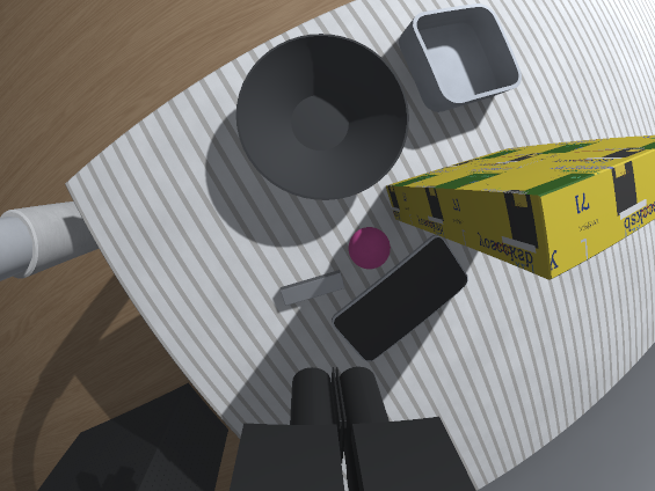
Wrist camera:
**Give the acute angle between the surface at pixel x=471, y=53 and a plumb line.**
90 deg.

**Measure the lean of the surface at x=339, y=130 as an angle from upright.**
90 deg.

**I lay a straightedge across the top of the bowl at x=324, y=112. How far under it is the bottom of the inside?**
4.9 centimetres.

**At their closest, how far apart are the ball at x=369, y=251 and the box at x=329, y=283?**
1.9 centimetres.

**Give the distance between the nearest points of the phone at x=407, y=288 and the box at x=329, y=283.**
2.0 centimetres.

